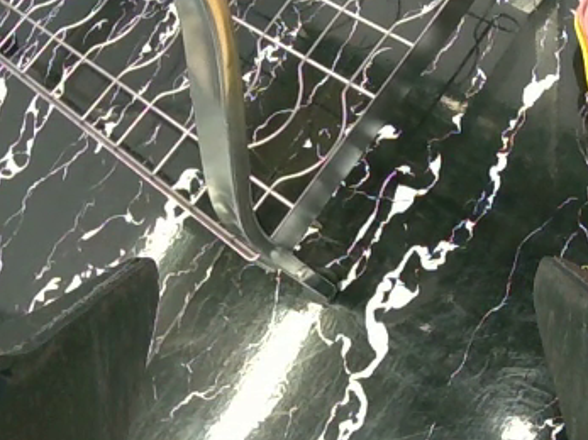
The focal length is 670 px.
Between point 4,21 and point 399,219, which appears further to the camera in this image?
point 4,21

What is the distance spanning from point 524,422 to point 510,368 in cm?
2.9

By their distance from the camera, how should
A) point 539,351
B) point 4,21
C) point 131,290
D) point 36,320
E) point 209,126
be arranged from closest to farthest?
point 36,320, point 131,290, point 209,126, point 539,351, point 4,21

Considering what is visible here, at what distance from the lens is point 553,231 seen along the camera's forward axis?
378mm

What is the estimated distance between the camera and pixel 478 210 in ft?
1.306

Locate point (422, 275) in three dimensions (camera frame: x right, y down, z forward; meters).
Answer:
(0.078, 0.033, 0.399)

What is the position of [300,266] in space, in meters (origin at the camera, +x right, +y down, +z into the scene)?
(0.004, 0.024, 0.350)

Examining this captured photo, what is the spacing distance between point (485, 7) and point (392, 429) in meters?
0.280

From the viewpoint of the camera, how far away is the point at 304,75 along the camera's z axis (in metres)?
0.472

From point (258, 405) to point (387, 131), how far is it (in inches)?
7.54

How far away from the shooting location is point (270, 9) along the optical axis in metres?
0.500

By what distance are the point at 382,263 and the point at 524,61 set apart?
0.526ft

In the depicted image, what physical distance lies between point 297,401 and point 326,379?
0.022 metres

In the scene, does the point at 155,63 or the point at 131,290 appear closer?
the point at 131,290

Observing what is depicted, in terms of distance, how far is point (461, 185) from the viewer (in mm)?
406

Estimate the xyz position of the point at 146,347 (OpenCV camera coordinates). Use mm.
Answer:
(-32, 28, 148)

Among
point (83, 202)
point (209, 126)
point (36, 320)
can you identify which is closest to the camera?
point (36, 320)

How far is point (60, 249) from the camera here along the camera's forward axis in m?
0.502

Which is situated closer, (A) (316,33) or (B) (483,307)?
(B) (483,307)

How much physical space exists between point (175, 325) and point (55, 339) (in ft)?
1.159

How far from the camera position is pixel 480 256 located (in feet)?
1.278

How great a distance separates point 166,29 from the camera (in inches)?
20.87

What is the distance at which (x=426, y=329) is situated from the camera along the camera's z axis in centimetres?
38.9
